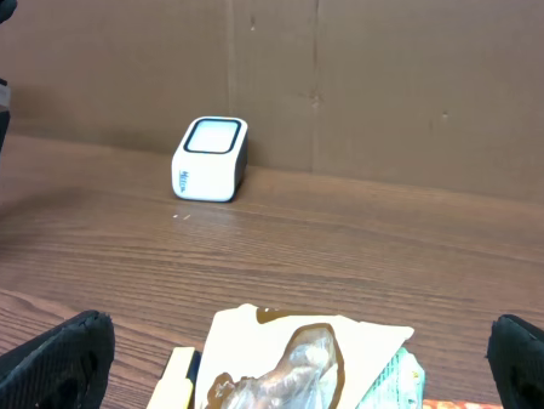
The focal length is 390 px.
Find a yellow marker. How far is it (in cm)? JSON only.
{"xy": [170, 384], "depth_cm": 25.8}
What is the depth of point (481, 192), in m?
0.574
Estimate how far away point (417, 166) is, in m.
0.589
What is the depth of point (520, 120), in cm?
52.1
